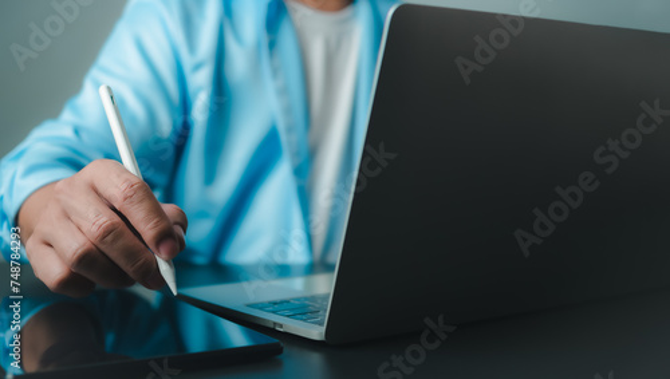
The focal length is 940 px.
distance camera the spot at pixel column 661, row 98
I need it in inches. 25.0 in.
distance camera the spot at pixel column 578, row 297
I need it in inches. 26.5 in.
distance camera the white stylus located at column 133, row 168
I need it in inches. 26.2 in.
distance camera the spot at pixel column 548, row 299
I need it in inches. 25.8 in.
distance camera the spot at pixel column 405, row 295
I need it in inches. 22.0 in.
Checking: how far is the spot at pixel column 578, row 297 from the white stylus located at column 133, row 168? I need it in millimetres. 330 mm.
